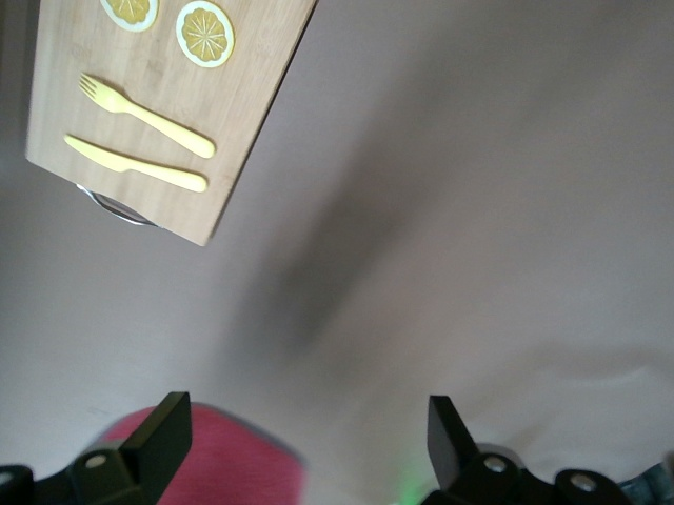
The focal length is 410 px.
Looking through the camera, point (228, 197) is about 515mm away.
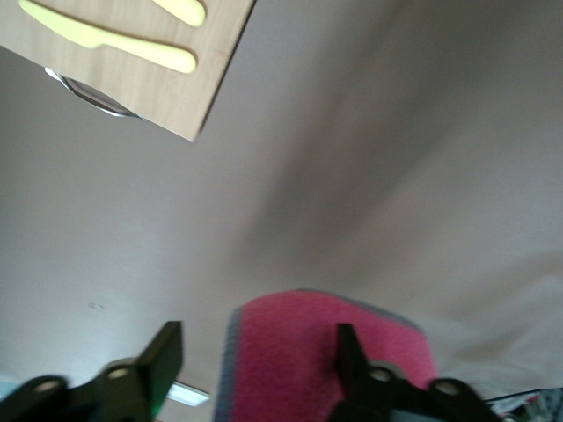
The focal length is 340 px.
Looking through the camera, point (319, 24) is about 319mm away.
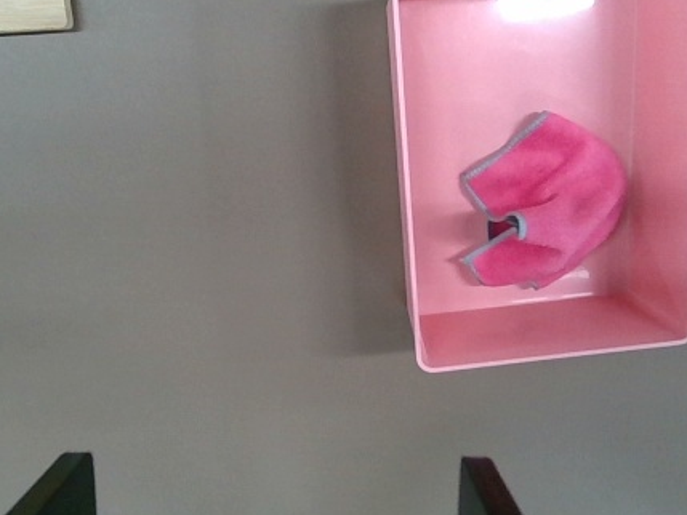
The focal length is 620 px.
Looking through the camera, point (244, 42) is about 535mm away.
